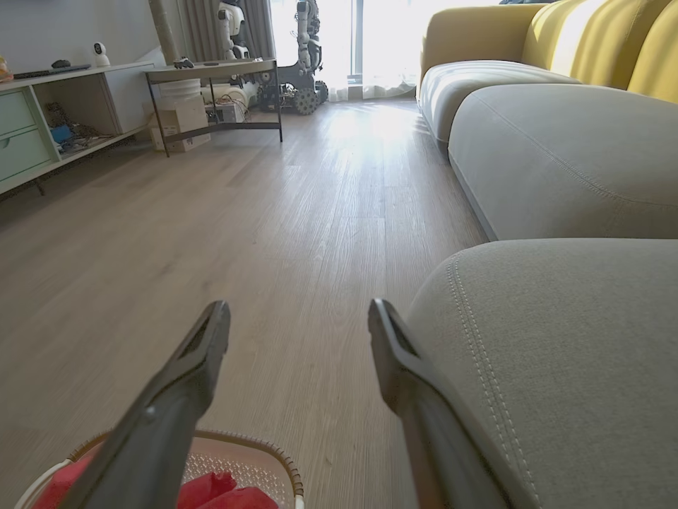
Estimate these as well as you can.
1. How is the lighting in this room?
Bright daylight comes in from the far end, washing out the window and leaving a glare on the floor.
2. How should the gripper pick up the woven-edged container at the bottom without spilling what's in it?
Grip it firmly by the rim and lift slowly, keeping it level.
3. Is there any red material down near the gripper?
Yes, there is.
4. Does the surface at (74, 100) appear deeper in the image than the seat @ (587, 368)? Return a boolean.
true
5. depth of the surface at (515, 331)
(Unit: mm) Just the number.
295
